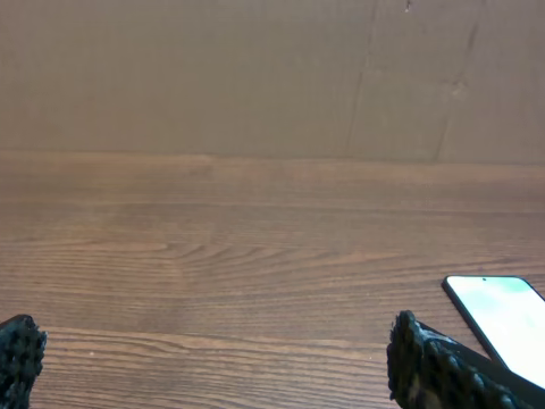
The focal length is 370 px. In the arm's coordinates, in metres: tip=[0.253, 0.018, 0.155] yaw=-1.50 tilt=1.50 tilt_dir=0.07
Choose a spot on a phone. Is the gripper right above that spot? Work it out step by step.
Phone: pixel (530, 340)
Where the gripper would land: below the picture
Offset right in the picture ≈ 0.247 m
Offset up in the picture ≈ 0.131 m
Picture right, in the arm's axes = (cos(yaw), sin(yaw)) = (cos(-1.50), sin(-1.50)) = (0.071, -0.997)
Picture up, in the arm's axes = (-sin(yaw), cos(yaw)) = (0.997, 0.071)
Move = offset right * picture right + offset up * picture up = 0.247 * (0.071, -0.997) + 0.131 * (0.997, 0.071) = (0.148, -0.237) m
Target = tip + move = (0.253, 0.018) + (0.148, -0.237) = (0.401, -0.219) m
Distance to move = sqrt(0.148^2 + (-0.237)^2) = 0.279 m
Lined up (within 0.02 m)? 0.279 >= 0.02, so no
